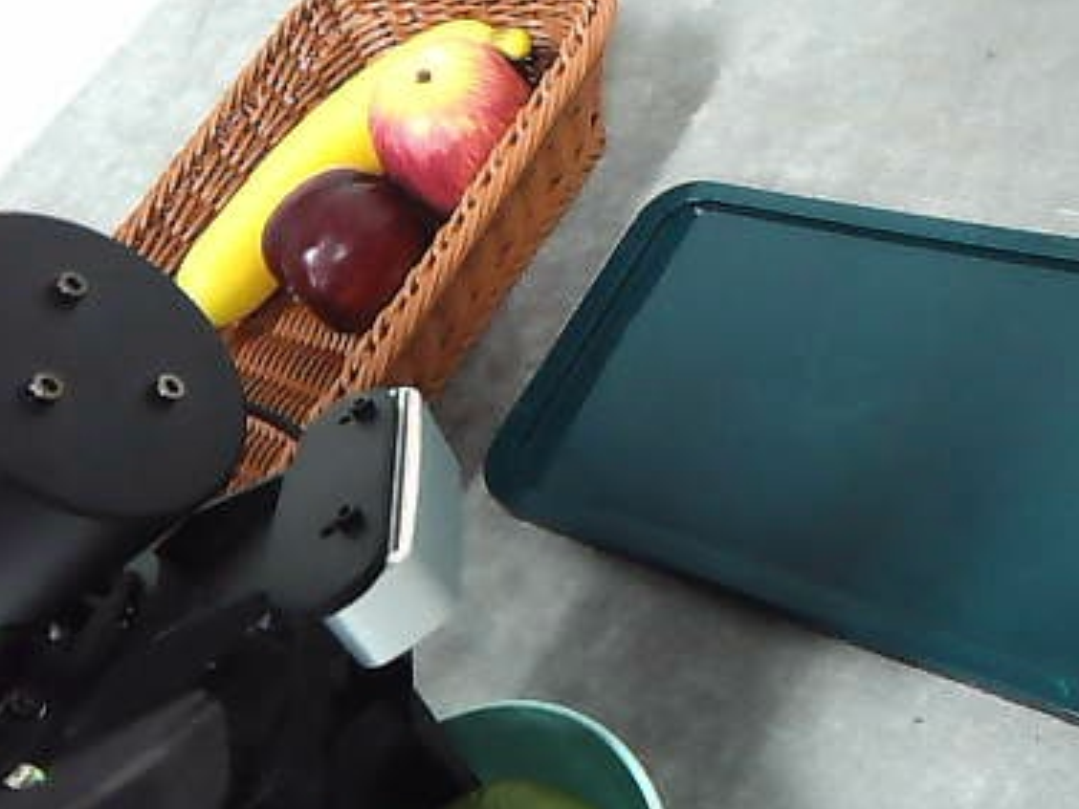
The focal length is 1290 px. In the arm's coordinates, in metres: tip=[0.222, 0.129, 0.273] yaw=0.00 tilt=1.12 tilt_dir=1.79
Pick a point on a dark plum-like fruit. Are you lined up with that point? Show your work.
Dark plum-like fruit: at (337, 245)
Where the gripper would land, going straight down: below the image
Gap right in the image: about -0.226 m
Gap up in the image: about 0.329 m
Image right, in the arm's axes = (cos(yaw), sin(yaw)) = (cos(0.00), sin(0.00)) = (1.000, 0.000)
Image up, in the arm's axes = (-sin(yaw), cos(yaw)) = (0.000, 1.000)
Move = gap right * image right + gap up * image up = -0.226 * (1.000, 0.000) + 0.329 * (0.000, 1.000) = (-0.226, 0.329) m
Goal = tip + move = (0.222, 0.129) + (-0.226, 0.329) = (-0.004, 0.458) m
Length of the move = sqrt((-0.226)^2 + 0.329^2) = 0.399 m
Lined up (within 0.02 m)? 0.399 >= 0.02, so no
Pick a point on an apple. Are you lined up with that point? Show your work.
Apple: at (449, 119)
Where the gripper would land, going straight down: below the image
Gap right in the image: about -0.176 m
Gap up in the image: about 0.373 m
Image right, in the arm's axes = (cos(yaw), sin(yaw)) = (cos(0.00), sin(0.00)) = (1.000, 0.000)
Image up, in the arm's axes = (-sin(yaw), cos(yaw)) = (0.000, 1.000)
Move = gap right * image right + gap up * image up = -0.176 * (1.000, 0.000) + 0.373 * (0.000, 1.000) = (-0.176, 0.373) m
Goal = tip + move = (0.222, 0.129) + (-0.176, 0.373) = (0.046, 0.502) m
Length of the move = sqrt((-0.176)^2 + 0.373^2) = 0.412 m
Lined up (within 0.02 m)? 0.412 >= 0.02, so no
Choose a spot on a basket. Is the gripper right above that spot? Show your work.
Basket: at (489, 210)
Where the gripper would land, going straight down: below the image
Gap right in the image: about -0.159 m
Gap up in the image: about 0.325 m
Image right, in the arm's axes = (cos(yaw), sin(yaw)) = (cos(0.00), sin(0.00)) = (1.000, 0.000)
Image up, in the arm's axes = (-sin(yaw), cos(yaw)) = (0.000, 1.000)
Move = gap right * image right + gap up * image up = -0.159 * (1.000, 0.000) + 0.325 * (0.000, 1.000) = (-0.159, 0.325) m
Goal = tip + move = (0.222, 0.129) + (-0.159, 0.325) = (0.063, 0.454) m
Length of the move = sqrt((-0.159)^2 + 0.325^2) = 0.362 m
Lined up (within 0.02 m)? 0.362 >= 0.02, so no
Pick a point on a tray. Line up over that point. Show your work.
Tray: at (919, 440)
Where the gripper would land, going straight down: below the image
Gap right in the image: about -0.021 m
Gap up in the image: about 0.218 m
Image right, in the arm's axes = (cos(yaw), sin(yaw)) = (cos(0.00), sin(0.00)) = (1.000, 0.000)
Image up, in the arm's axes = (-sin(yaw), cos(yaw)) = (0.000, 1.000)
Move = gap right * image right + gap up * image up = -0.021 * (1.000, 0.000) + 0.218 * (0.000, 1.000) = (-0.021, 0.218) m
Goal = tip + move = (0.222, 0.129) + (-0.021, 0.218) = (0.201, 0.347) m
Length of the move = sqrt((-0.021)^2 + 0.218^2) = 0.219 m
Already lined up (within 0.02 m)? 0.219 >= 0.02, so no
